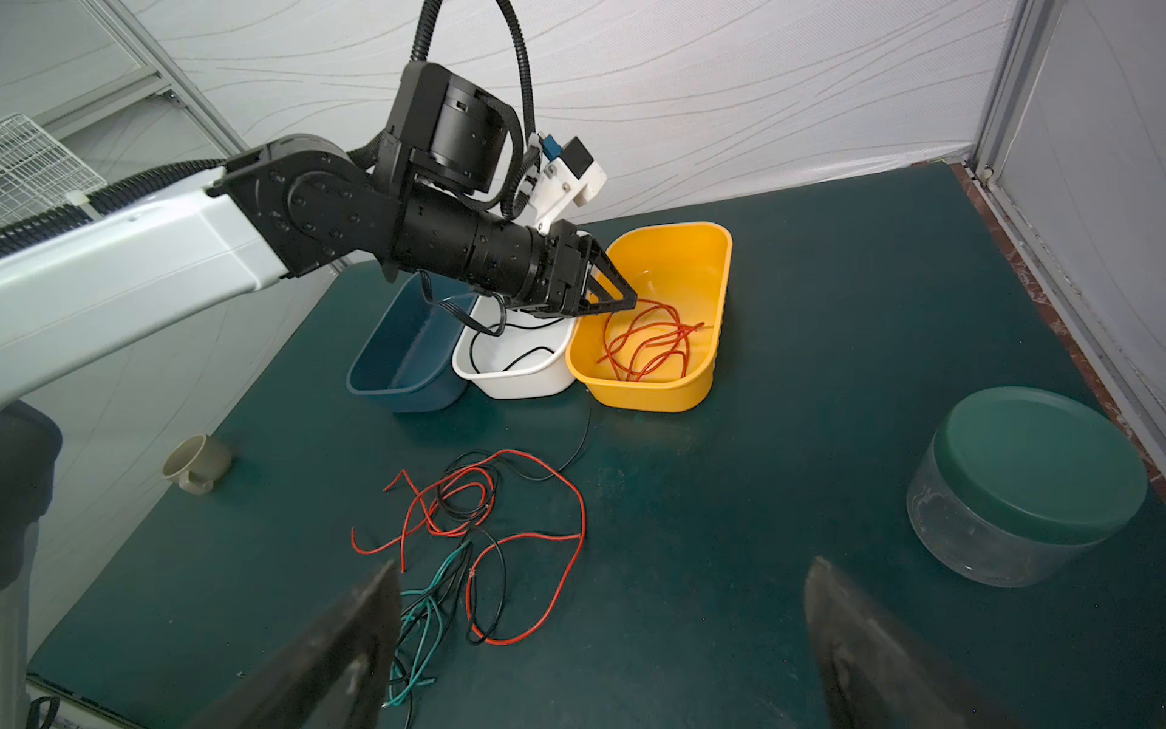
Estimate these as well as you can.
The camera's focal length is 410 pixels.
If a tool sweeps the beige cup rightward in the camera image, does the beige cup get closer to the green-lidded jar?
yes
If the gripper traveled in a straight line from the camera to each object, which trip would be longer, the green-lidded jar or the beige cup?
the beige cup
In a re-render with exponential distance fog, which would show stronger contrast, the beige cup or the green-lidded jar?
the green-lidded jar
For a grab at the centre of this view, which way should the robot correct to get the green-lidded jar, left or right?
right
